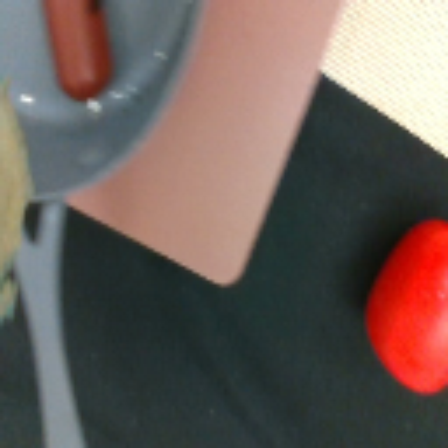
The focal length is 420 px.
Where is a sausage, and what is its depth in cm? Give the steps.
Location: (78, 29)
Endpoints: (53, 53), (108, 42)
Apparent span = √((108 - 53)² + (53 - 42)²) = 56 px
Physical span ≈ 1.9 cm
Distance from the camera = focal length × physical span / apparent span = 420 × 1.9 / 56 = 14.2 cm
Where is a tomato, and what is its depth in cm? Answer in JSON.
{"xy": [407, 313], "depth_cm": 20.5}
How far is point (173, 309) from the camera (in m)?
0.239
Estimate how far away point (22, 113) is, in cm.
16.6
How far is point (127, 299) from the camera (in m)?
0.234
